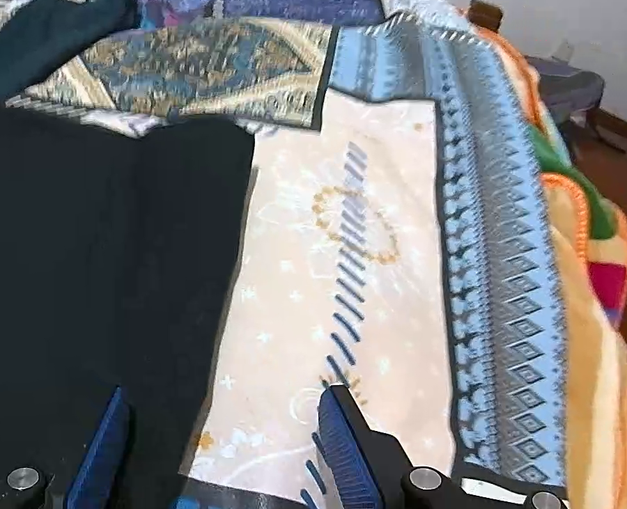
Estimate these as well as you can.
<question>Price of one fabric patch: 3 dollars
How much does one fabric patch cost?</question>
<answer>One fabric patch costs 3 dollars.</answer>
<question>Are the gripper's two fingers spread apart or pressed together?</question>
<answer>Spread apart</answer>
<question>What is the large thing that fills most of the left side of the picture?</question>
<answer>It is a piece of plain black fabric.</answer>
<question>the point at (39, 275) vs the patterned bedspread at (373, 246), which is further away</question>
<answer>The patterned bedspread</answer>
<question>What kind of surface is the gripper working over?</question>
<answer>Patterned patchwork fabric</answer>
